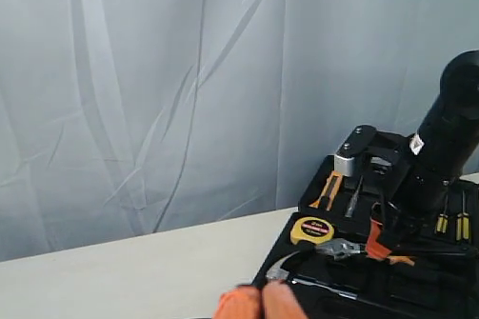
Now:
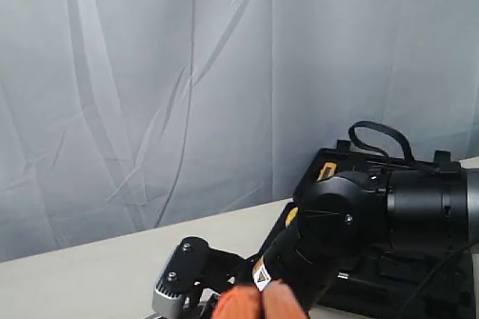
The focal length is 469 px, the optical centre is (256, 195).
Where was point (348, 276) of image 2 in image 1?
[356, 297]
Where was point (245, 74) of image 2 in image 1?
[254, 77]
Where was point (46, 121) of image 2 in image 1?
[43, 118]
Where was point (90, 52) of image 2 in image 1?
[93, 48]
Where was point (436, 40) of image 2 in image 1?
[453, 49]
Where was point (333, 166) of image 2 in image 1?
[340, 175]
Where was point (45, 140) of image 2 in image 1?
[41, 137]
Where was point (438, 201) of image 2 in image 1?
moved
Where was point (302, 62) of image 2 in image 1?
[313, 66]
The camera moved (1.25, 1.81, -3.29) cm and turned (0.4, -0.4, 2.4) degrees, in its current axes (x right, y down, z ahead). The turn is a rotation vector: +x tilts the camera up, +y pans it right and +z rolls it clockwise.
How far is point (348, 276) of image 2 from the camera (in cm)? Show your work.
Match in image 1: (356, 297)
Lens distortion: small
Without the rotation = (356, 297) rotated by (-0.4, 0.4, -2.4) degrees = (364, 296)
Parallax in y = 296 - 276 = 20 px
Pixels from centre = 296 - 195 = 101 px
Depth = (focal length × move down - pixels from centre × move ahead) / parallax = (469 × 1.81 - 101 × (-3.29)) / 20 = (848.89 - (-332.29)) / 20 = 1181.18 / 20 = 59.1 cm
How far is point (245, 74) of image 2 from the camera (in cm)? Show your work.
Match in image 1: (254, 77)
Lens distortion: small
Without the rotation = (254, 77) rotated by (-0.4, 0.4, -2.4) degrees = (252, 81)
Parallax in x = 252 - 245 = 7 px, too small to triangulate
Estimated depth ≈ 80.0 cm
